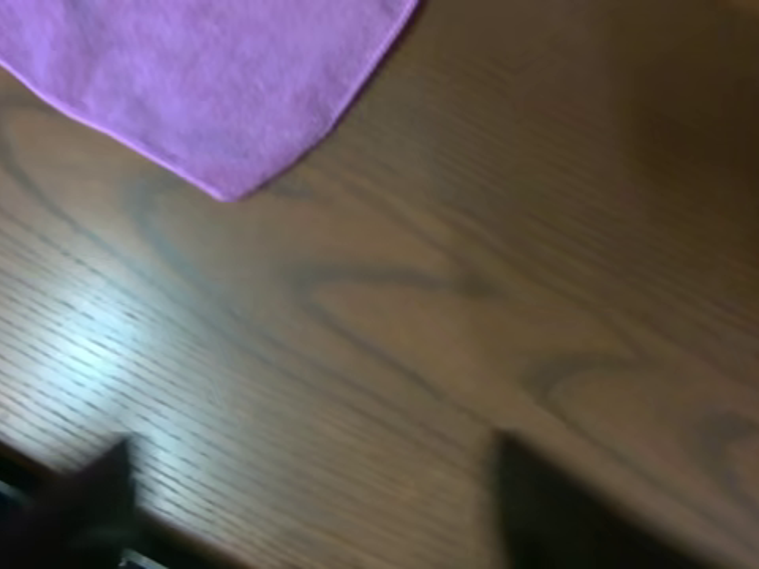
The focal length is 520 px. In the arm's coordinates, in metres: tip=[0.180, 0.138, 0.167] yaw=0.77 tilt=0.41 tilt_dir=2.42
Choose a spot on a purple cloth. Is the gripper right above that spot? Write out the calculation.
Purple cloth: pixel (215, 81)
Where the gripper would land: (320, 340)
Offset right in the image ≈ -0.056 m
Offset up in the image ≈ 0.135 m
Image right, in the arm's axes = (cos(yaw), sin(yaw)) = (cos(0.77), sin(0.77)) = (0.718, 0.696)
Image up, in the arm's axes = (-sin(yaw), cos(yaw)) = (-0.696, 0.718)
Move = offset right × image right + offset up × image up = -0.056 × (0.718, 0.696) + 0.135 × (-0.696, 0.718) = (-0.134, 0.058) m
Goal = tip + move = (0.180, 0.138) + (-0.134, 0.058) = (0.046, 0.196) m
Length of the move = √((-0.134)² + 0.058²) = 0.146 m
Lined up (within 0.02 m)? 0.146 ≥ 0.02, so no
